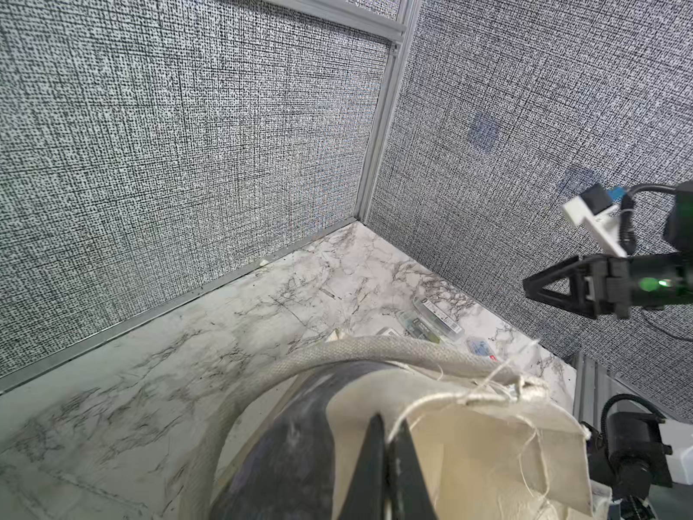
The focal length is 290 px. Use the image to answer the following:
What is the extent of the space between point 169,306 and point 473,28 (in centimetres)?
77.6

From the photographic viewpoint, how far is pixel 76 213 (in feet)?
1.317

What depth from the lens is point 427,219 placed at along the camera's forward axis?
2.573ft

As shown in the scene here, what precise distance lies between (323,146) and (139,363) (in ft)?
1.655

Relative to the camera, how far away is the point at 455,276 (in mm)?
790

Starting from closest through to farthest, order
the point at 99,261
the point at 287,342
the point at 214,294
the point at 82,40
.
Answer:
1. the point at 82,40
2. the point at 99,261
3. the point at 287,342
4. the point at 214,294

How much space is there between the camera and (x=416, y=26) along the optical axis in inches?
25.34

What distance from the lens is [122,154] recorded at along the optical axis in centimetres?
40.6

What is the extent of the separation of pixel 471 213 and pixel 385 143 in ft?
0.961

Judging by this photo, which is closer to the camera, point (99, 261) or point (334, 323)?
point (99, 261)

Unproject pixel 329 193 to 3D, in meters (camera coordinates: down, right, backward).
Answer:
(-0.161, -0.039, -0.766)

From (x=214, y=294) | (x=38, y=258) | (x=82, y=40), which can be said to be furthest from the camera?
(x=214, y=294)

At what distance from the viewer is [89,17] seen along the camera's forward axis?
0.327m

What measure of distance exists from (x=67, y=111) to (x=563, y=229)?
0.812 metres

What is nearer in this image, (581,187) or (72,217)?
(72,217)

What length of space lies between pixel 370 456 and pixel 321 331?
20.09 inches

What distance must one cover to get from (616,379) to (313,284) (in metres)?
0.735

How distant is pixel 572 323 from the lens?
637 millimetres

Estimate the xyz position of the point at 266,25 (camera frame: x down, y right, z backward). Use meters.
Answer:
(-0.328, -0.117, -0.453)

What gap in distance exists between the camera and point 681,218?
0.808 ft

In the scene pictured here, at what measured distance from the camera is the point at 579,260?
295 mm

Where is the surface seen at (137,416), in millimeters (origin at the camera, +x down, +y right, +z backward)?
(195, -274, -415)

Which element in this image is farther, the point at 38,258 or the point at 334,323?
the point at 334,323
